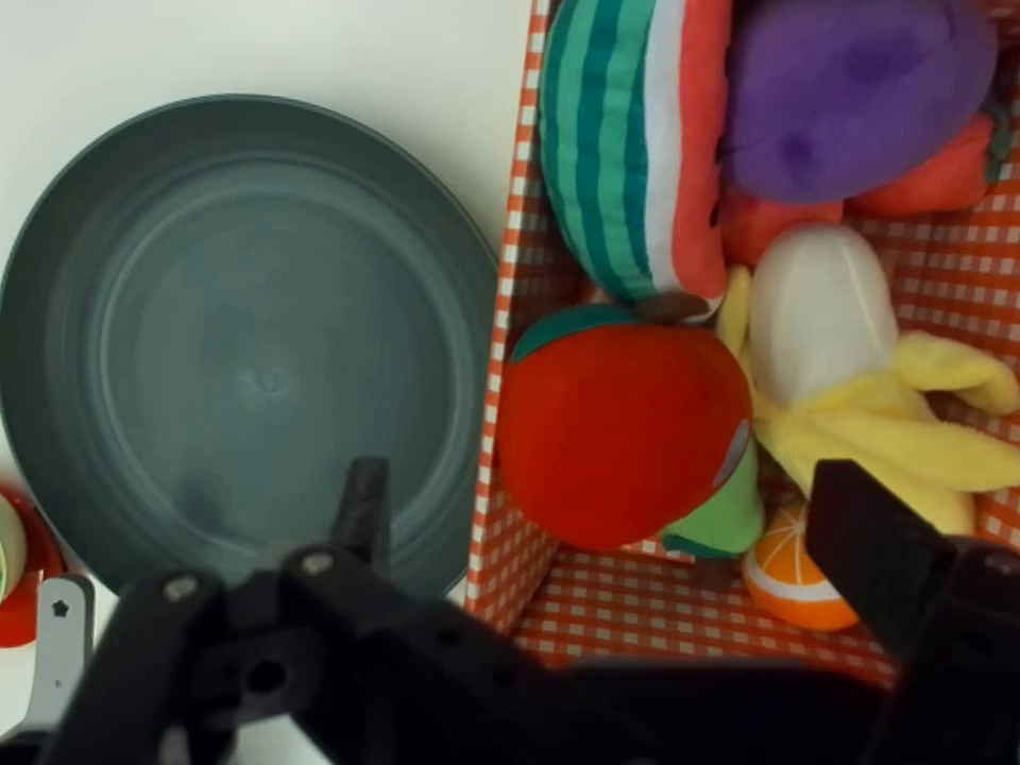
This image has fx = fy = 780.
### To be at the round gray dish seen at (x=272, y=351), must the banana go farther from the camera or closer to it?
farther

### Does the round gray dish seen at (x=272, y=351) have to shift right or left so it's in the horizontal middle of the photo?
right

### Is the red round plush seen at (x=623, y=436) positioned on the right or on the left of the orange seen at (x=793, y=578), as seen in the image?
left

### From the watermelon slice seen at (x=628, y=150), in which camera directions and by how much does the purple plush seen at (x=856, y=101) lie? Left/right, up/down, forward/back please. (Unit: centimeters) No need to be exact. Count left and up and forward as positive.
-6, +1, -1

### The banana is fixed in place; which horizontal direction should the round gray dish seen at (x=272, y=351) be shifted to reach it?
right

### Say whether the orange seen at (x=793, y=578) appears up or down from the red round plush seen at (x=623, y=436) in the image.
down

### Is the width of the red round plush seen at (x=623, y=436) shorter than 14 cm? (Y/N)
Y

